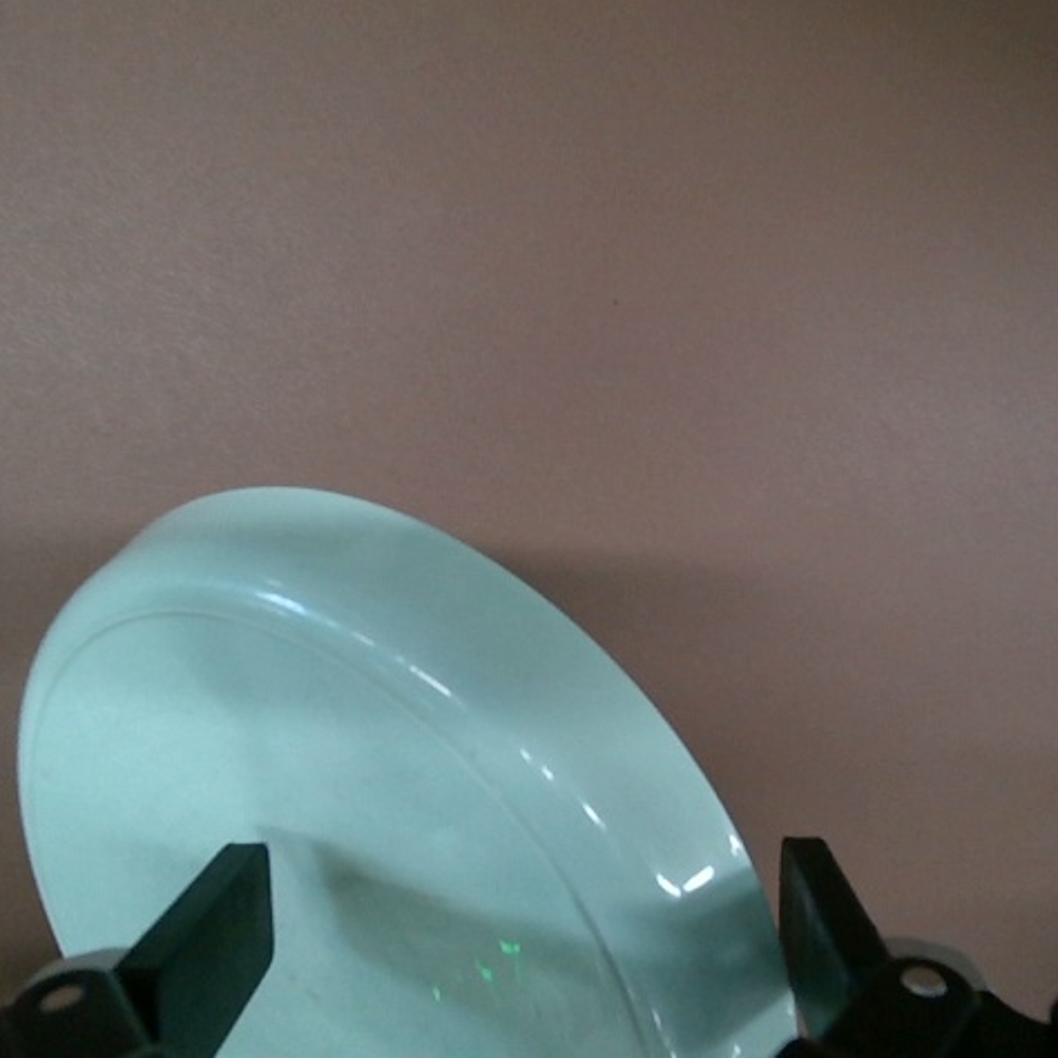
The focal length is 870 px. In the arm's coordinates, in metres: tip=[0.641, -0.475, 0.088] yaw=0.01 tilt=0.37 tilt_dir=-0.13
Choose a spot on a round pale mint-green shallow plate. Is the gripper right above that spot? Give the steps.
Round pale mint-green shallow plate: pixel (512, 869)
Spot straight below the gripper: (526, 859)
Gap right in the picture ≈ -0.013 m
Gap up in the picture ≈ 0.020 m
Picture right, in the arm's axes = (cos(yaw), sin(yaw)) = (cos(0.01), sin(0.01)) = (1.000, 0.010)
Picture up, in the arm's axes = (-sin(yaw), cos(yaw)) = (-0.010, 1.000)
Move = gap right · picture right + gap up · picture up = -0.013 · (1.000, 0.010) + 0.020 · (-0.010, 1.000) = (-0.013, 0.020) m
Target = tip + move = (0.641, -0.475) + (-0.013, 0.020) = (0.628, -0.455) m
Length of the move = √((-0.013)² + 0.020²) = 0.024 m
Lined up (within 0.02 m)? 0.024 ≥ 0.02, so no
